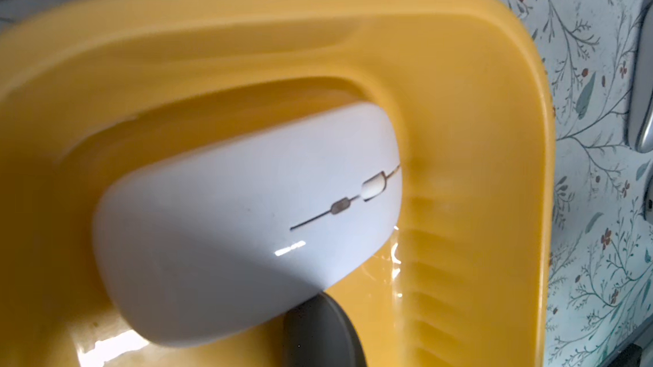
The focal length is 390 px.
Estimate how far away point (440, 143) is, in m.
0.150
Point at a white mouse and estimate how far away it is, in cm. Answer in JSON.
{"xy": [240, 225], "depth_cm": 10.5}
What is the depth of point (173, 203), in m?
0.098
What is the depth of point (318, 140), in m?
0.115
